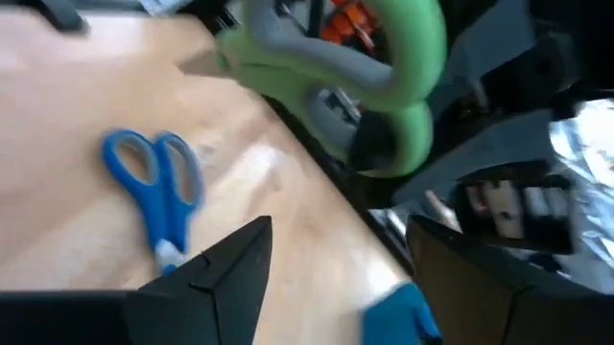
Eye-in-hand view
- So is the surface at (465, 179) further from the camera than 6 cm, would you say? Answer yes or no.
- Yes.
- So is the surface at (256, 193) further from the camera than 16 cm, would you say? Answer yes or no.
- Yes.
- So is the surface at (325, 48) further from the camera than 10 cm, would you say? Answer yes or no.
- No.
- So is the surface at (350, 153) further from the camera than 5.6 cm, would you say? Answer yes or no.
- Yes.
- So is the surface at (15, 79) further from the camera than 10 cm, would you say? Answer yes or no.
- Yes.
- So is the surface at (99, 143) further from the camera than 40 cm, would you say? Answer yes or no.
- No.
